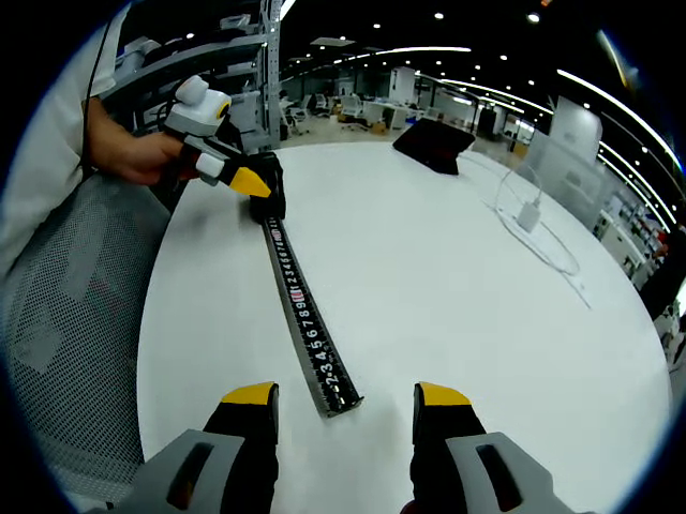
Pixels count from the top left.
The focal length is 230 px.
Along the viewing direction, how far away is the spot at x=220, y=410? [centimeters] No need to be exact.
Maybe 7 centimeters.
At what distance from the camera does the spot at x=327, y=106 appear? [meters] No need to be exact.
About 4.12 meters from the camera.
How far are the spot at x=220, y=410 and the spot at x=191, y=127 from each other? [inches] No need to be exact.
About 11 inches, straight-line.
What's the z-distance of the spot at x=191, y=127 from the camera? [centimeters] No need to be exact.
I'd say 18 centimeters.
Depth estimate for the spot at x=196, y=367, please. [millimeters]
Roughly 144 millimeters.
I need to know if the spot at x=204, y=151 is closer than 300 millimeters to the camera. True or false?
True.
